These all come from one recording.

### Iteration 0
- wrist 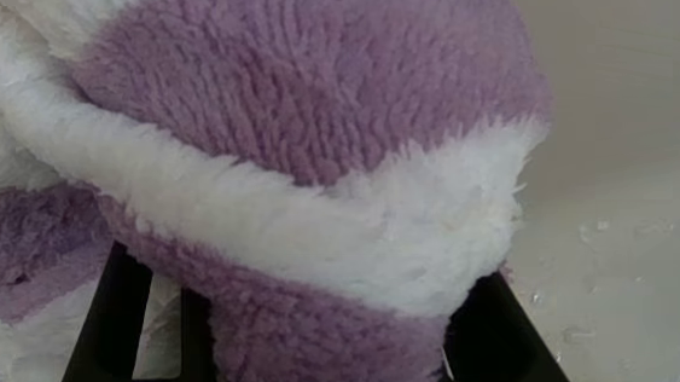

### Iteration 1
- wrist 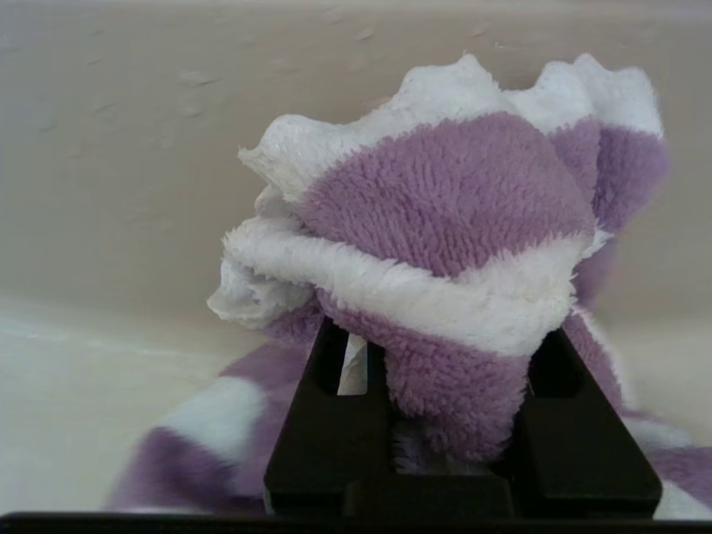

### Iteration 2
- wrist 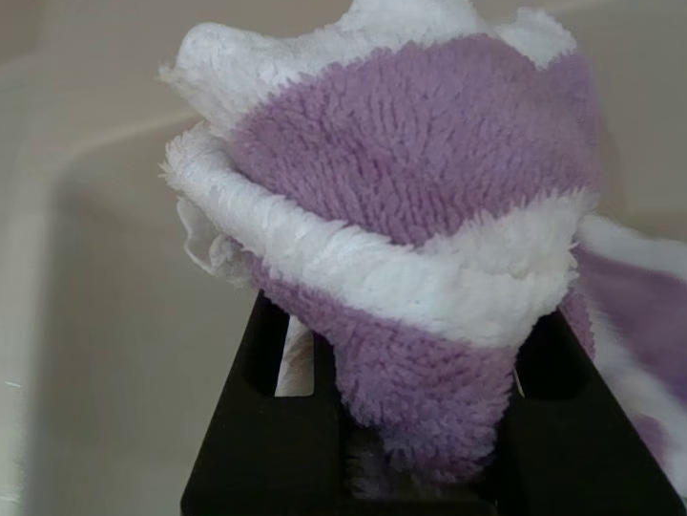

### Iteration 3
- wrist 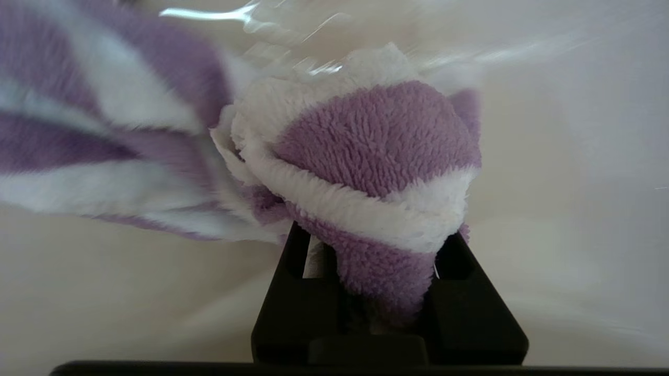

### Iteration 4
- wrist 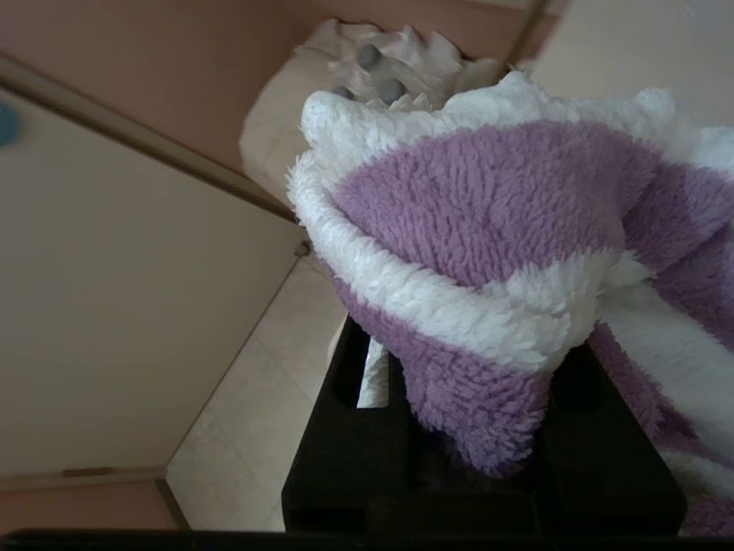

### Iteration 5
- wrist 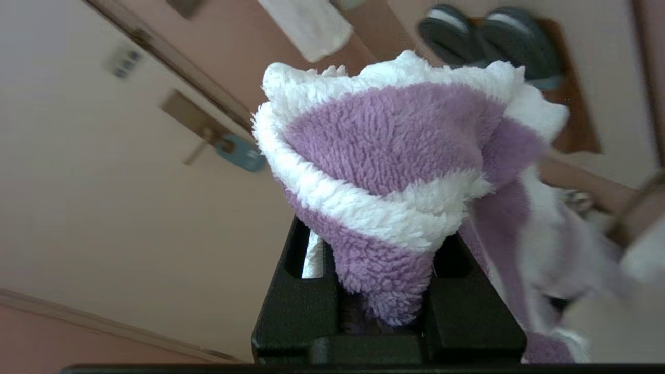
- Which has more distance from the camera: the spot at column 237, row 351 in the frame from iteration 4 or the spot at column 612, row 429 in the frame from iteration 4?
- The spot at column 237, row 351 in the frame from iteration 4
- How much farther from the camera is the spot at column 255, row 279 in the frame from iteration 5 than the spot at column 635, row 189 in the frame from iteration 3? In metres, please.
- 1.29 m
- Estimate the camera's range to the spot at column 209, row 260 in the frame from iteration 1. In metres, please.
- Around 0.19 m
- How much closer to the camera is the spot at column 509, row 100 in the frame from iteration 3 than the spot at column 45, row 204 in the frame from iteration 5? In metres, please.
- 0.90 m
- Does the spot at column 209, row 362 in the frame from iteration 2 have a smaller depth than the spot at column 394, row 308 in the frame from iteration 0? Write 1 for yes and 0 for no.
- 0
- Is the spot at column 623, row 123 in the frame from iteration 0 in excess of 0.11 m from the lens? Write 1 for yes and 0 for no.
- 1
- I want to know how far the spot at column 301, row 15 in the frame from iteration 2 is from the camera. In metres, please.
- Around 0.22 m
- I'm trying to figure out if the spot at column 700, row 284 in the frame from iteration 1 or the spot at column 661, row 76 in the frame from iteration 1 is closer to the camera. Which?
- The spot at column 661, row 76 in the frame from iteration 1
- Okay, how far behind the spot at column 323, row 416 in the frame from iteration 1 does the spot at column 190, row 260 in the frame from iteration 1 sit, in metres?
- Around 0.11 m
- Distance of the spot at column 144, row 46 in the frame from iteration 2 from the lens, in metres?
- Around 0.24 m
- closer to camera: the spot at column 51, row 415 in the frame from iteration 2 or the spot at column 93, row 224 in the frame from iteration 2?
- The spot at column 51, row 415 in the frame from iteration 2
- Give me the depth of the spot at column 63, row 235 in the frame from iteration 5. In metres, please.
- Around 1.16 m
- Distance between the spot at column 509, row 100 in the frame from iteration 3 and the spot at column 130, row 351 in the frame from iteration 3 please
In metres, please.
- Around 0.26 m
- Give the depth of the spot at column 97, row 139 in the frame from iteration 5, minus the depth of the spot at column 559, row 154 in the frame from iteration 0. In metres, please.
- 0.82 m
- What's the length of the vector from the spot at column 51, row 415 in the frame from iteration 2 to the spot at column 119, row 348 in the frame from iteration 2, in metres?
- Around 0.03 m
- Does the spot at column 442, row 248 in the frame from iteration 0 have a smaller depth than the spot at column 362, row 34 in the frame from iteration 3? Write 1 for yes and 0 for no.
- 1
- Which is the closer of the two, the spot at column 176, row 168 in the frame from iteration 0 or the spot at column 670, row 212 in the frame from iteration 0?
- The spot at column 176, row 168 in the frame from iteration 0
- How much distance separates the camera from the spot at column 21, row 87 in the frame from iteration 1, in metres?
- Around 0.15 m
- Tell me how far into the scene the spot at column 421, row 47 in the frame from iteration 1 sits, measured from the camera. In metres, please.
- Around 0.15 m
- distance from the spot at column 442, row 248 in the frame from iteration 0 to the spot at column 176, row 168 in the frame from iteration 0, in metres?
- Around 0.03 m
